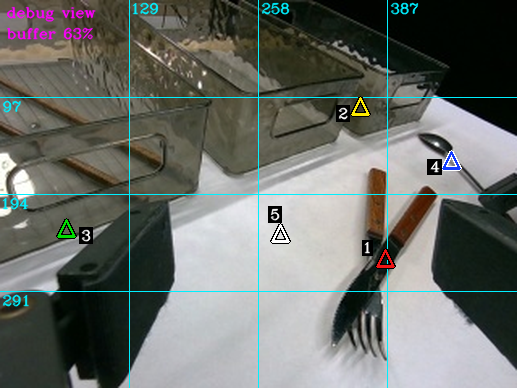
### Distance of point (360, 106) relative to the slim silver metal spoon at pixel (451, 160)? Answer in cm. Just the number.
13.3

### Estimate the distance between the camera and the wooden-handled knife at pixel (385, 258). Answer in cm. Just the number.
24.5

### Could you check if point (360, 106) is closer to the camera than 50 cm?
yes

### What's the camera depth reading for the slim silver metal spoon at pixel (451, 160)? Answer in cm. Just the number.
40.7

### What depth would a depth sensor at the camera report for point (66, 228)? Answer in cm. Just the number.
21.2

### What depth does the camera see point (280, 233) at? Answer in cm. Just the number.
25.9

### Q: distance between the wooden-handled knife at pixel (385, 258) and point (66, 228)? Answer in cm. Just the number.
20.7

